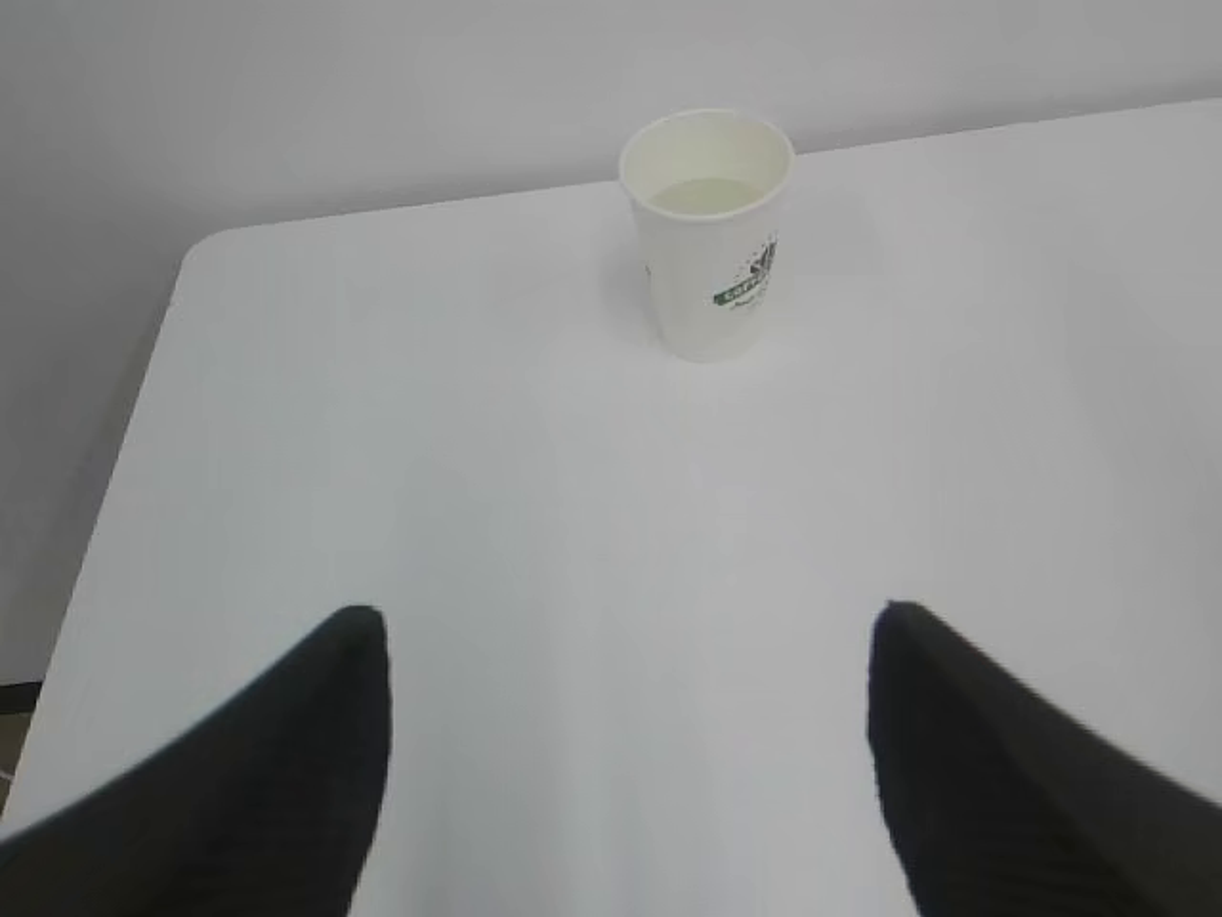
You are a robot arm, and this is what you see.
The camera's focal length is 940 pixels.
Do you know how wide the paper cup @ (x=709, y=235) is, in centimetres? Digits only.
7.5
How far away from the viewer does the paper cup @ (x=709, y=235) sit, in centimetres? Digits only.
44.7
